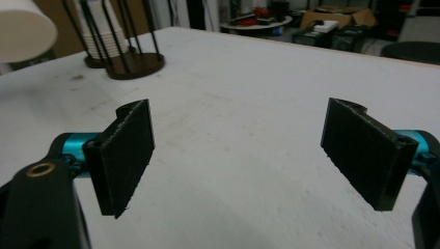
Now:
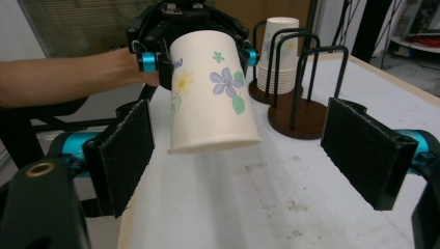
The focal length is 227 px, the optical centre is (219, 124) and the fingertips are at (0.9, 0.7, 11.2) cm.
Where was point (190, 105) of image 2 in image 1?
out of view
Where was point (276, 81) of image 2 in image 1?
[103, 45]
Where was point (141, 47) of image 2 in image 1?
out of view
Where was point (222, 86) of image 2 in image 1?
out of view
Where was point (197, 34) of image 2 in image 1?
out of view
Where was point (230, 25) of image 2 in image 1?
out of view
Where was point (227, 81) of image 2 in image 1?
out of view
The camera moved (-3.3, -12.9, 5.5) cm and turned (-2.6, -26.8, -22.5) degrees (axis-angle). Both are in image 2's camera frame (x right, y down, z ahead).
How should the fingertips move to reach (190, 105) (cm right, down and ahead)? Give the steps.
Match in image 1: out of view, so can't triangulate
Depth ≈ 14.5 cm
Right of the camera = (x - centre x) × depth / focal length = (190 - 219) × 14.5 / 227 = -1.9 cm
Down from the camera = (y - centre y) × depth / focal length = (105 - 124) × 14.5 / 227 = -1.2 cm
Offset = (right, down, depth) - fingertips = (-1.9, -1.2, 14.5) - (0.9, 0.7, 11.2) = (-2.8, -1.9, 3.3) cm
Between the fingers? no
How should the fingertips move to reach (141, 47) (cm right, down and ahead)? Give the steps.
Match in image 1: out of view, so can't triangulate
Depth ≈ 18.5 cm
Right of the camera = (x - centre x) × depth / focal length = (141 - 219) × 18.5 / 227 = -6.4 cm
Down from the camera = (y - centre y) × depth / focal length = (47 - 124) × 18.5 / 227 = -6.3 cm
Offset = (right, down, depth) - fingertips = (-6.4, -6.3, 18.5) - (0.9, 0.7, 11.2) = (-7.3, -7.0, 7.3) cm
Between the fingers? no
